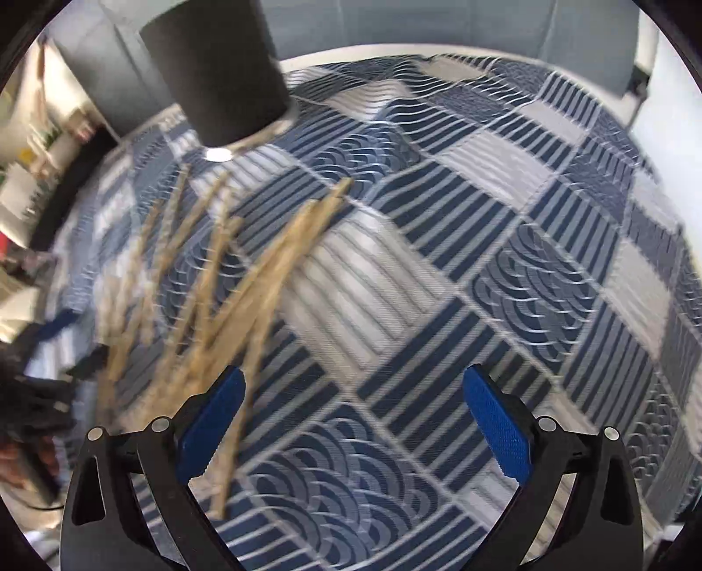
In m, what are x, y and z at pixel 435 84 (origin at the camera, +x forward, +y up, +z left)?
(0.224, 0.229, -0.095)

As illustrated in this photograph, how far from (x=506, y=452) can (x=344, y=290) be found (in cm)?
10.5

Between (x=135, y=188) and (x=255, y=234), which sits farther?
(x=135, y=188)

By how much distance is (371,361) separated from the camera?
0.401ft

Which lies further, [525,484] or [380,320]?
[380,320]

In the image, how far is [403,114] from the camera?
0.197 metres

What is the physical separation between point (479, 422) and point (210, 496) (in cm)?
14.1

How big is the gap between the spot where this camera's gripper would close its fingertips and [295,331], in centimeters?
3.3

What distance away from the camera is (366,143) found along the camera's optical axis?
18.6 centimetres

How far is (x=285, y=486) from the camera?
0.102m

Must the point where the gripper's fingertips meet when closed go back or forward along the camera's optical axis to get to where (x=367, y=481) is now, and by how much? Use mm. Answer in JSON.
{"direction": "back", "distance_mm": 30}

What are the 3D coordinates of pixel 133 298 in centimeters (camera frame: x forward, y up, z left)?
(16.3, -0.6, 17.1)

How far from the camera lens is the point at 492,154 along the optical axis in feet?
0.548

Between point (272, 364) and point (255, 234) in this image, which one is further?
point (255, 234)

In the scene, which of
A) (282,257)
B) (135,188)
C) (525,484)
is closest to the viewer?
(525,484)

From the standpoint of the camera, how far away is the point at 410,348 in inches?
4.80

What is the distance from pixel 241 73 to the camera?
0.493 feet

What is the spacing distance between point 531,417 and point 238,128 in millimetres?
276

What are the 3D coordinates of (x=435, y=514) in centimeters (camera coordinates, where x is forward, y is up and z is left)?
(8.7, -10.1, -3.9)

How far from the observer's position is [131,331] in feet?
0.493

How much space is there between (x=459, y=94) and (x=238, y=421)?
336mm

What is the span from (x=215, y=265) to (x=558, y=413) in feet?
0.710

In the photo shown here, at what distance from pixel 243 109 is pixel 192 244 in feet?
0.410

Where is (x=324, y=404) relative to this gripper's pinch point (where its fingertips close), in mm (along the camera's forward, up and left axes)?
(-12, -15, 13)

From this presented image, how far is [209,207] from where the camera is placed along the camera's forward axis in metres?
0.185

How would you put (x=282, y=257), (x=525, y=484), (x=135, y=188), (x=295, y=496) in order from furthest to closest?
(x=135, y=188) > (x=282, y=257) > (x=295, y=496) > (x=525, y=484)

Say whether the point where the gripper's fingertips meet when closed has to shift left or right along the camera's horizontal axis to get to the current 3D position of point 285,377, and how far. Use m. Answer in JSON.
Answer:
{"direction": "left", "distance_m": 0.032}
